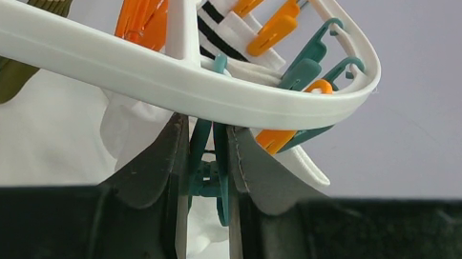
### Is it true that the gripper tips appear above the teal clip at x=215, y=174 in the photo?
yes

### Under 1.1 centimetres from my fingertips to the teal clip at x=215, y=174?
no

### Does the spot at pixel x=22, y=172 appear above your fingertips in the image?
no

